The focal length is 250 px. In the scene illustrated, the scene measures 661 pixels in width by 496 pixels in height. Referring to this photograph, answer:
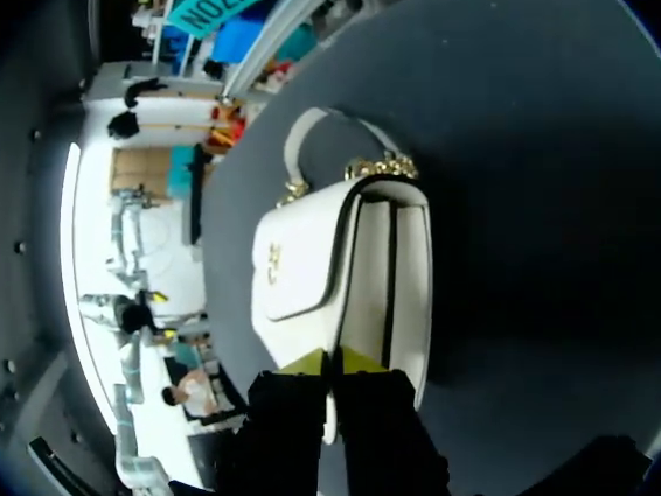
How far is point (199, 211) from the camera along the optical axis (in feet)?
4.752

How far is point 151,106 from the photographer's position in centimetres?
235.4

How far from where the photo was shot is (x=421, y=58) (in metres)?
0.142

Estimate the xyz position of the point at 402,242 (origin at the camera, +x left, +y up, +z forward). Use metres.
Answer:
(-0.042, 0.004, 0.142)

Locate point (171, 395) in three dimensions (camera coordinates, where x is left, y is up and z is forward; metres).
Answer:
(1.552, -1.415, 1.722)

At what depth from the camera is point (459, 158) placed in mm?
133

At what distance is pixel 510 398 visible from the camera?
10.0cm

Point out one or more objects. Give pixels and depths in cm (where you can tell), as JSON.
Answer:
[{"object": "bag", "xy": [319, 280]}, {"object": "gold chain", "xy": [380, 170]}, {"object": "looped strap", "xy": [331, 121], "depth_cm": 23.4}]

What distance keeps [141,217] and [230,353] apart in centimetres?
284.4

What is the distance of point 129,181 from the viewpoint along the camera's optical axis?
2.364 m

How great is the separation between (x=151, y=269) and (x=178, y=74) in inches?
106.56

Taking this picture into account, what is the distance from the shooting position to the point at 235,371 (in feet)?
2.065

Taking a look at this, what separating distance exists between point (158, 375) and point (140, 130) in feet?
10.389

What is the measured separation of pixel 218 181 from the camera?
662mm

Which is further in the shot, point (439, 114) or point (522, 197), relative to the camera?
point (439, 114)

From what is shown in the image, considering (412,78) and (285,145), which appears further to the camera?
(285,145)

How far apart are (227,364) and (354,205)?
819 mm

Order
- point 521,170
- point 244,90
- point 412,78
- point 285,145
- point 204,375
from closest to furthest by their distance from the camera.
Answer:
1. point 521,170
2. point 412,78
3. point 285,145
4. point 244,90
5. point 204,375
